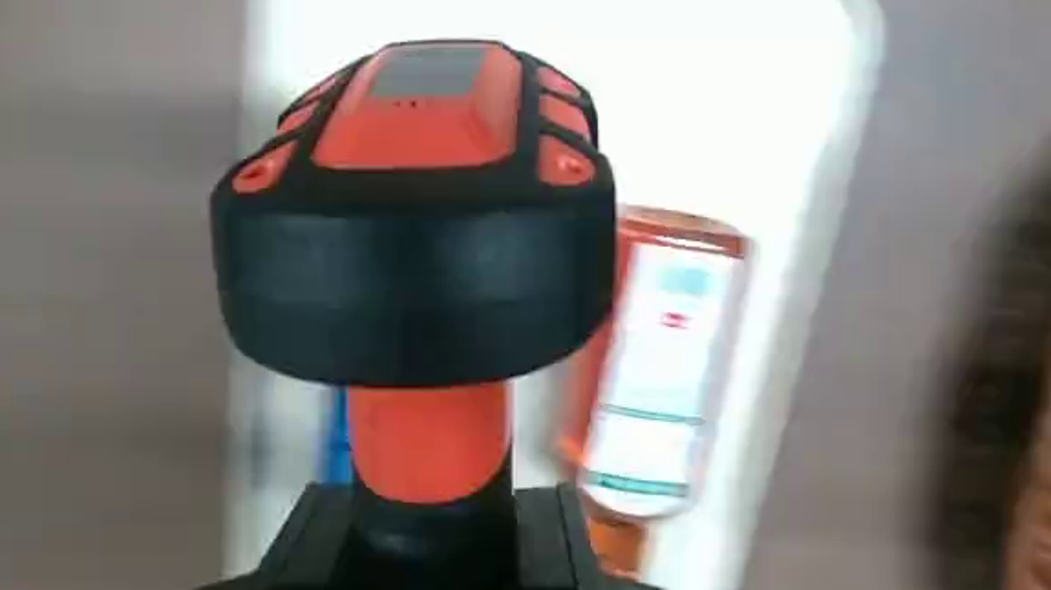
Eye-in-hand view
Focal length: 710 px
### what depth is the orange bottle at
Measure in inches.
~11.3 in

